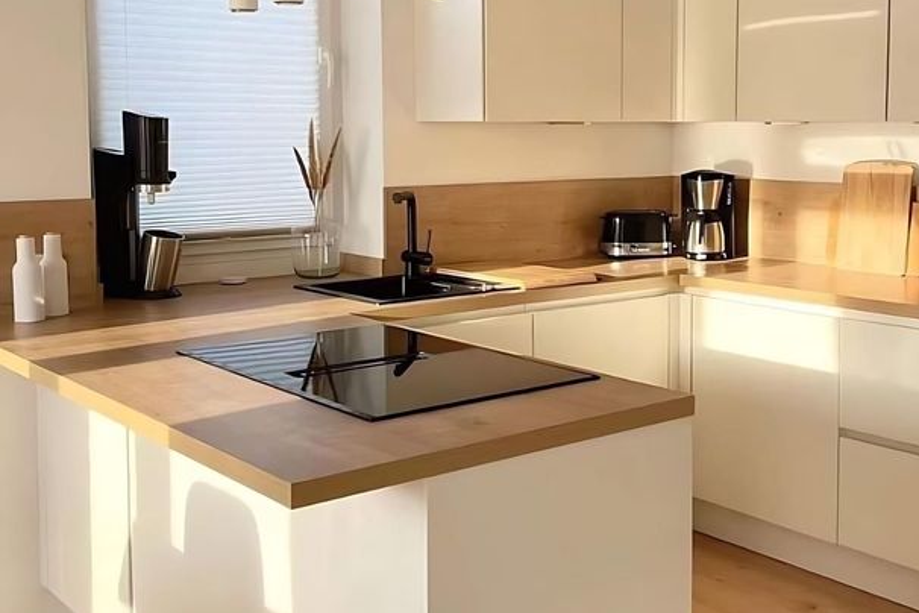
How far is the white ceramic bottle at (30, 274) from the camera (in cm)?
292.6
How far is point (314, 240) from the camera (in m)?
3.754
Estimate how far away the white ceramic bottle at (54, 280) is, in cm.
302.0
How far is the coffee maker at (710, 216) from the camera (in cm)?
419.5
